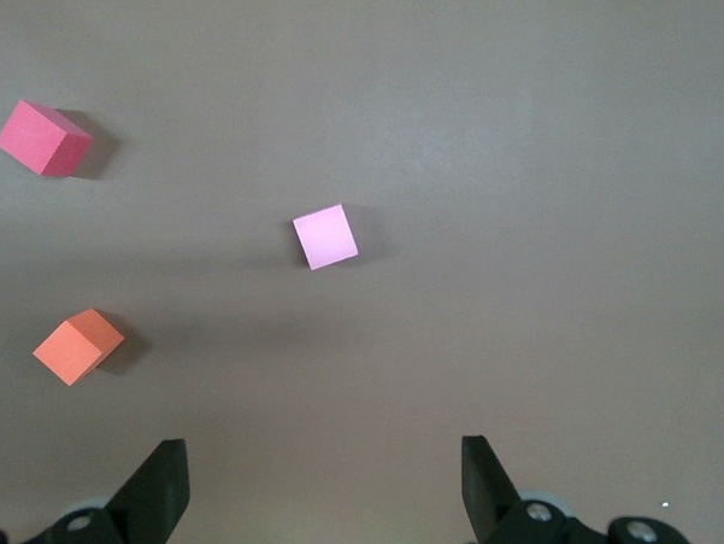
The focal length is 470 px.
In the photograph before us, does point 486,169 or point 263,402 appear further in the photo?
point 263,402

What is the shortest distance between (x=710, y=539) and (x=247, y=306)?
0.759 meters

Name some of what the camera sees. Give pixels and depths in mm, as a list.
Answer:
- orange block (78, 345): 562 mm
- red cube (45, 138): 506 mm

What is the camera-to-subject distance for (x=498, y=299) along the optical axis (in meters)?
0.621

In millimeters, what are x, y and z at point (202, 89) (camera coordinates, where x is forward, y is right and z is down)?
(566, -195, -223)

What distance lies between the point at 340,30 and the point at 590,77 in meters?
0.312

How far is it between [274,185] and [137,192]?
0.174 metres

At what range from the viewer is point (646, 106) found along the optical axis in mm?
579

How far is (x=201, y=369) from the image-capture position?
24.86 inches

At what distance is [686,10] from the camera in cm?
56.0

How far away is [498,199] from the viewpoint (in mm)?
597

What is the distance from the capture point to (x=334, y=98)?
0.571 meters

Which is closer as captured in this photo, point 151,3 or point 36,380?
point 151,3

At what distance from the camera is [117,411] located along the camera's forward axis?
64.0 cm

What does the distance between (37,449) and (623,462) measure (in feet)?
2.740

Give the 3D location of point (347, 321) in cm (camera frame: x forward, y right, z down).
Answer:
(62.3, -1.9, 6.6)

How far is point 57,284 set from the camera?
606 millimetres

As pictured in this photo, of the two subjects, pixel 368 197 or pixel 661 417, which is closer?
pixel 368 197
